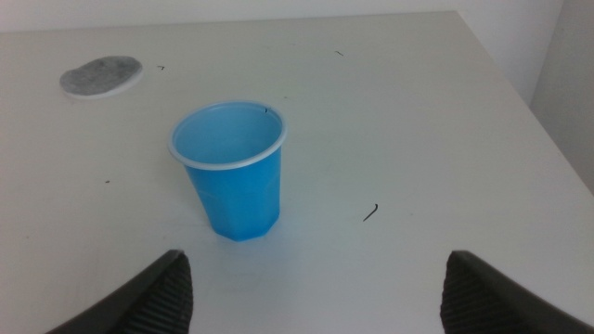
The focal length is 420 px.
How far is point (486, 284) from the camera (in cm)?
9.4
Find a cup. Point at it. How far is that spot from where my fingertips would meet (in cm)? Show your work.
Where the fingertips would meet: at (320, 277), depth ≈ 11.9 cm
Cup: at (227, 137), depth ≈ 29.5 cm
Forward = object depth - fingertip depth = 29.5 - 11.9 = 17.6 cm
Right of the fingertips ≈ -5.5 cm
Down from the fingertips ≈ -5.2 cm
Distance = sqrt(forward^2 + right^2 + down^2) = sqrt(17.6^2 + (-5.5)^2 + (-5.2)^2) = 19.2 cm
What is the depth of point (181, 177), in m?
0.354
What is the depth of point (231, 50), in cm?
54.3
